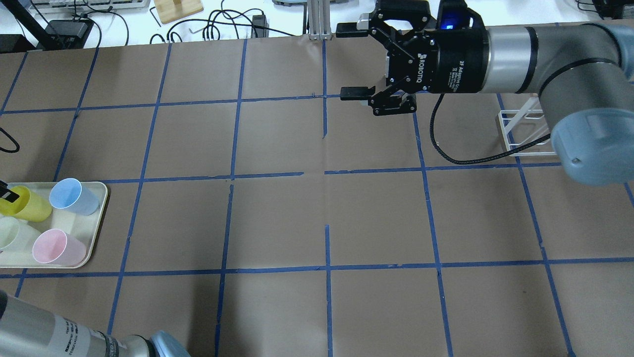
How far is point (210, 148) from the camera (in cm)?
93.7
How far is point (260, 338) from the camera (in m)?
0.732
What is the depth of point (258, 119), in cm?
96.2
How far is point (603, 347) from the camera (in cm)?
69.4
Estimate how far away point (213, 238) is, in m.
0.830
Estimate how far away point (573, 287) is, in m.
0.744
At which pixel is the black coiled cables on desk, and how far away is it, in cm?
(254, 18), 121.3 cm
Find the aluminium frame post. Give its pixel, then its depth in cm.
(319, 15), 98.8 cm
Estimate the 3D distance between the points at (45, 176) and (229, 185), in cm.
50.5
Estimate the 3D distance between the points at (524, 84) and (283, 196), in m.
0.591
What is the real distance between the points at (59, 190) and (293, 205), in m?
0.565
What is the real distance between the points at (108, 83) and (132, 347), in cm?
84.9
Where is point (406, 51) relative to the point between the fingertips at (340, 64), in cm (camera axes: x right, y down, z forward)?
7.4, 0.0, -4.4
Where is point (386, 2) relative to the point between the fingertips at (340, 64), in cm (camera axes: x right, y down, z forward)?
4.6, -4.4, -7.1
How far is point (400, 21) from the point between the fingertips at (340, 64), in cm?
9.8
